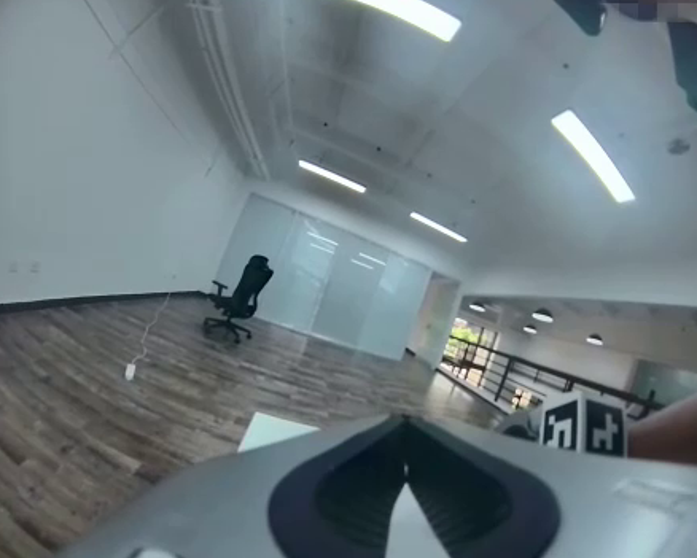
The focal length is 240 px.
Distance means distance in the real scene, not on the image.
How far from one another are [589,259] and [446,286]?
3.280 metres

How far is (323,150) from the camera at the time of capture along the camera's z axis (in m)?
4.301

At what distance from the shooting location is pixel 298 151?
4.609 meters

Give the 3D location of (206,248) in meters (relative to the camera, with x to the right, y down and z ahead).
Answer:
(-2.450, -0.540, 4.026)

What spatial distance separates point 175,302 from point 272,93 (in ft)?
10.749

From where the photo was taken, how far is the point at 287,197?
4.682 metres

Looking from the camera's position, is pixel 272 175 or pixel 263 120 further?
pixel 272 175

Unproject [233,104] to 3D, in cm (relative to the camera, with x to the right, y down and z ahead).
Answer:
(-139.7, -201.1, 246.3)

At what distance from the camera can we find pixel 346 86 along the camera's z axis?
2.783 metres

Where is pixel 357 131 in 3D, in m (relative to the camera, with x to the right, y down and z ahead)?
(0.066, -2.369, 3.619)

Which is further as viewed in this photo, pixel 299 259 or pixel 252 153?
pixel 299 259

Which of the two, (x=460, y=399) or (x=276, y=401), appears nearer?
(x=276, y=401)

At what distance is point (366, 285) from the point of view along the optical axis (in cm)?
484.8

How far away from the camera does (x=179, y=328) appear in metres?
2.526

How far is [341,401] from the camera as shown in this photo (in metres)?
2.163

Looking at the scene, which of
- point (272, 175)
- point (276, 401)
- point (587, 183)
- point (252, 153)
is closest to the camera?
point (276, 401)

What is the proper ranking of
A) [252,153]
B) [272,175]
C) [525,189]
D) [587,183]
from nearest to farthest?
[587,183]
[525,189]
[252,153]
[272,175]

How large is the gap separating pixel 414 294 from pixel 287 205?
3142 mm

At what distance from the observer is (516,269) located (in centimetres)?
378.3

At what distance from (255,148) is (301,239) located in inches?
71.52

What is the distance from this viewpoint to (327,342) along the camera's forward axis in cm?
452.1

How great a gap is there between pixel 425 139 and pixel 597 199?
2.634 meters

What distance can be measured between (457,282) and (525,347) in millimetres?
2206
